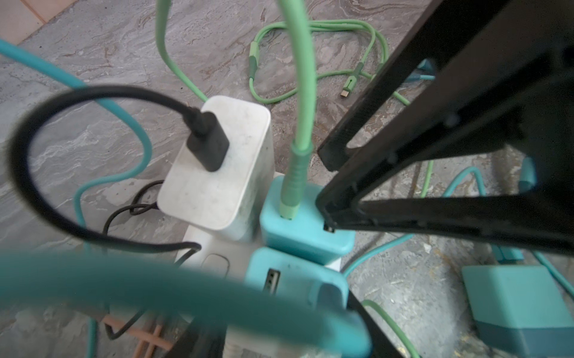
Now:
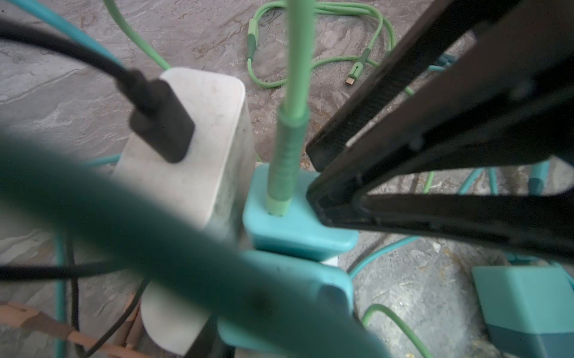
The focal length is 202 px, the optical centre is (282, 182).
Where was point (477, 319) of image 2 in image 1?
[466, 316]
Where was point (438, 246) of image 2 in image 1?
[428, 247]
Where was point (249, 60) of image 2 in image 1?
[251, 79]
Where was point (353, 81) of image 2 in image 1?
[348, 94]
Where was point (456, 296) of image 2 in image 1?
[446, 294]
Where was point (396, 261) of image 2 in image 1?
[388, 261]
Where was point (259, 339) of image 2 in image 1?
moved
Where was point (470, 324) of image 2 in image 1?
[459, 321]
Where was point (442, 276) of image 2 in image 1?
[432, 275]
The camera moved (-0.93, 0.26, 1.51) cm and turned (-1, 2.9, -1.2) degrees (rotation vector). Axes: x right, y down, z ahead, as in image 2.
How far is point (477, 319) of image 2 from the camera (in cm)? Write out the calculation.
In image 1: (466, 316)
Lens distortion: small, but non-square pixels can throw off triangulation
Depth by eye ~ 13.3 cm
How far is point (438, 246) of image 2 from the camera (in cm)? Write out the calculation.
In image 1: (428, 247)
Lens distortion: small
Without the rotation = (428, 247) rotated by (1, -2.9, 1.2) degrees = (411, 244)
Shift in x = 411 - 438 = -27 px
Pixels from centre = 411 - 282 = 129 px
Depth = (focal length * move right - pixels from centre * move ahead) / shift = (202 * (-0.93) - 129 * 1.51) / (-27) = (-187.86 - 194.79) / (-27) = -382.65 / (-27) = 14.2 cm
